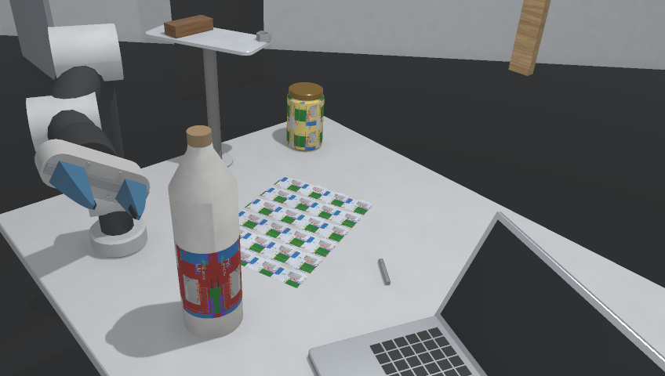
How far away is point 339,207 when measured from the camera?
1.134 metres

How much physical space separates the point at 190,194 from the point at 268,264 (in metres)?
0.304

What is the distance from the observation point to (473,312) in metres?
0.807

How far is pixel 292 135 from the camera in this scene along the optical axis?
51.58 inches

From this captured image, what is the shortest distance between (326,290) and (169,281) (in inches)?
9.99

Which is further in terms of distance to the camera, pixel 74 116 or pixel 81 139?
pixel 74 116

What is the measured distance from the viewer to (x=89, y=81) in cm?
69.7

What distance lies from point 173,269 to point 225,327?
0.588 feet

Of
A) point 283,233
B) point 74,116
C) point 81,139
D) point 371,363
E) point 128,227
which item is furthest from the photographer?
point 283,233

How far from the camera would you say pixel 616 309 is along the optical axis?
92.2cm

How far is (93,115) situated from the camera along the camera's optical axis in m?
0.684

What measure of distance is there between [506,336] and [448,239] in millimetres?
326

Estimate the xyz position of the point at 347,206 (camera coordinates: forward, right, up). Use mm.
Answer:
(1138, 29, -37)

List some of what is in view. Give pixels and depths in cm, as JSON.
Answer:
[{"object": "bottle", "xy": [206, 238], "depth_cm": 73.1}, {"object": "block", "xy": [188, 26], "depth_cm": 109.9}]

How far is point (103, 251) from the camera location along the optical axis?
956 millimetres

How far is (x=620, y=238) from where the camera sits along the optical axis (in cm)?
232.8

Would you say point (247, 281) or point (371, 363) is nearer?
point (371, 363)

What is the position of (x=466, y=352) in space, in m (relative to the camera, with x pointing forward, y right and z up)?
(0.804, 0.189, -0.231)
